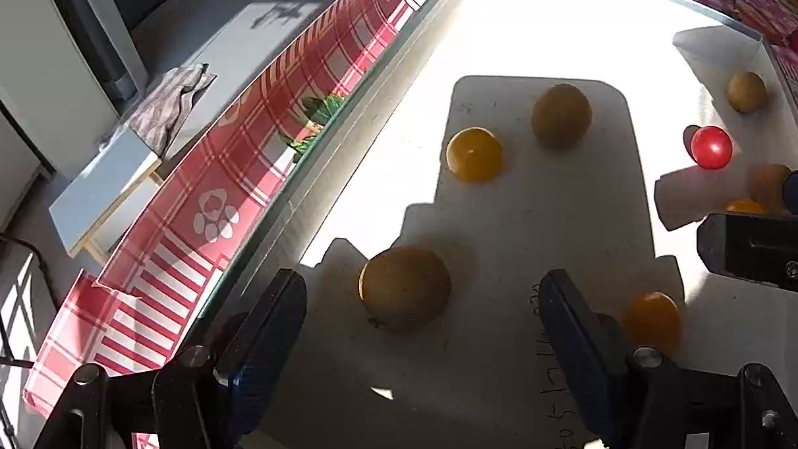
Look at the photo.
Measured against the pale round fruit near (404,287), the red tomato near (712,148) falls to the right in the image.
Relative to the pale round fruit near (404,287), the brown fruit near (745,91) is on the right in the image.
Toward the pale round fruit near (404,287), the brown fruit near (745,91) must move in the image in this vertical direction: down.
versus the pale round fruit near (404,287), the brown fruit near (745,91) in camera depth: farther
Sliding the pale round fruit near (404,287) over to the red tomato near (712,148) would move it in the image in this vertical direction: up.
